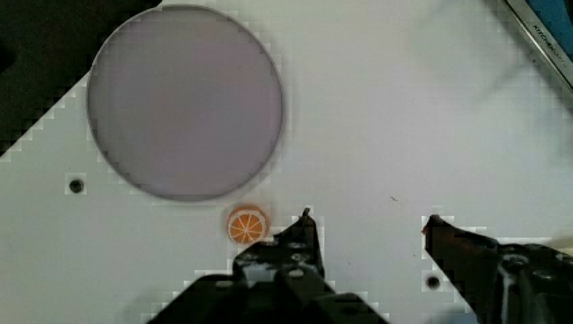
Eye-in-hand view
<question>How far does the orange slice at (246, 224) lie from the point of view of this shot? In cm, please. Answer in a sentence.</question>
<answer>The orange slice at (246, 224) is at a depth of 51.0 cm.</answer>
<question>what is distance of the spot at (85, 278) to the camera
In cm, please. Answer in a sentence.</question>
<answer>Looking through the camera, the spot at (85, 278) is about 50.9 cm away.</answer>
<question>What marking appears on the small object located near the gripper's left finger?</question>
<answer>It bears a citrus-slice design with segments radiating from its centre.</answer>
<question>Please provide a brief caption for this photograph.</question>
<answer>Robot gripper above a pale tabletop</answer>
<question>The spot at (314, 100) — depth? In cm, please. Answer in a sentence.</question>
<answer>From the viewpoint of this photo, the spot at (314, 100) is 52.1 cm away.</answer>
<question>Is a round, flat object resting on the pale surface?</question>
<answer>Yes, a round, flat object rests on the pale surface.</answer>
